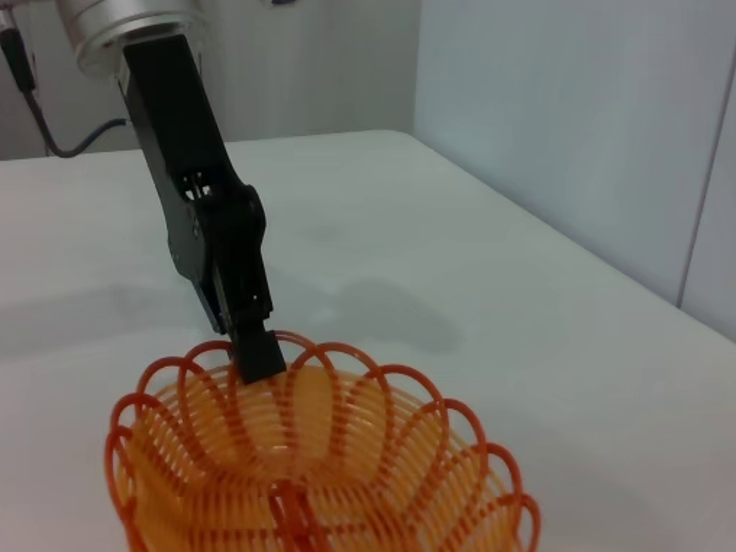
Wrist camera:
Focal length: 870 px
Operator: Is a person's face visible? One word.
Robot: No
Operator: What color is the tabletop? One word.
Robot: White
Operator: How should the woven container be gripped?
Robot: Grip it gently by the rim so the thin strands don't bend or break.
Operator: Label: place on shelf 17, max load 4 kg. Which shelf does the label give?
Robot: The label says shelf 17.
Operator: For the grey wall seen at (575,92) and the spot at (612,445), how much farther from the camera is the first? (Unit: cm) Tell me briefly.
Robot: Roughly 20.5 cm.
